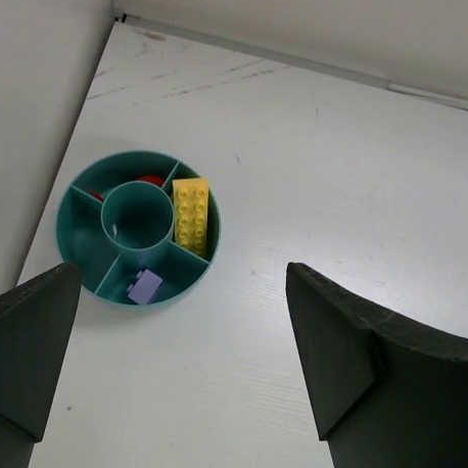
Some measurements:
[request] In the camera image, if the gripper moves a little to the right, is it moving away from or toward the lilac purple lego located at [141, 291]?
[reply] Away from
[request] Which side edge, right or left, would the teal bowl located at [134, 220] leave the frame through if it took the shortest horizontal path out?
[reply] Left
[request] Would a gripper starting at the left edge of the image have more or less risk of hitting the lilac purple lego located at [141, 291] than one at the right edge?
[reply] More
